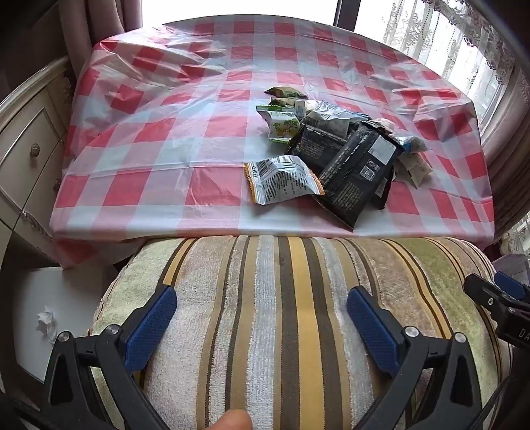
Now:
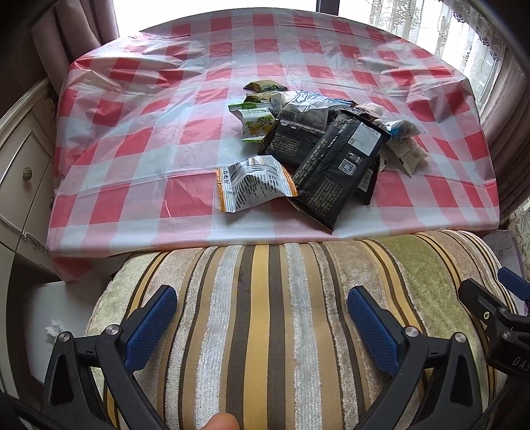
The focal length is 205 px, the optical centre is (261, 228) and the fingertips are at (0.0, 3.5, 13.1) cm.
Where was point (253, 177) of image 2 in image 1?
[285, 173]
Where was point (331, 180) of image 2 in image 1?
[353, 183]
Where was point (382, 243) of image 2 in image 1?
[398, 242]
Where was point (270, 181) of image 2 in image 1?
[300, 178]
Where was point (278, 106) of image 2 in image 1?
[301, 112]
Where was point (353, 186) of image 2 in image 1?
[372, 191]
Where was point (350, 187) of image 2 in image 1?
[370, 191]
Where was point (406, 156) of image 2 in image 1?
[414, 170]
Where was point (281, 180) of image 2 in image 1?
[309, 179]
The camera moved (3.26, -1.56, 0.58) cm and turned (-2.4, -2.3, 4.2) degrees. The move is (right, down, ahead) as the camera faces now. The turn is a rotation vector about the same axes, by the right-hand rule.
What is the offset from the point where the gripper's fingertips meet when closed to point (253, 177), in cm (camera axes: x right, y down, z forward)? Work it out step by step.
Match in image 1: (285, 173)
Lens distortion: small
With the camera's turn undone = (285, 173) rotated by (2.4, 2.3, -4.2) degrees = (289, 161)
Disparity in x = 289 - 253 = 36 px
Pixels from centre = 289 - 261 = 28 px
Depth = (focal length * move right - pixels from centre * move ahead) / disparity = (205 * 3.26 - 28 * 0.58) / 36 = (668.3 - 16.24) / 36 = 652.06 / 36 = 18.1 cm
Right of the camera = (x - centre x) * depth / focal length = (253 - 261) * 18.1 / 205 = -0.7 cm
Down from the camera = (y - centre y) * depth / focal length = (177 - 228) * 18.1 / 205 = -4.5 cm
Offset = (right, down, depth) - fingertips = (-0.7, -4.5, 18.1) - (0.0, 3.5, 13.1) = (-0.7, -8.0, 5.0) cm
Would the fingertips close on that exact spot? no
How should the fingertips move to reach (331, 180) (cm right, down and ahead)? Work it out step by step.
Match in image 1: (353, 183)
Lens distortion: too large to triangulate
Estimated depth ≈ 17.7 cm
Right of the camera ≈ 6.5 cm
Down from the camera ≈ -4.4 cm
Offset = (right, down, depth) - fingertips = (6.5, -4.4, 17.7) - (0.0, 3.5, 13.1) = (6.5, -7.9, 4.6) cm
Would the fingertips close on that exact spot? no
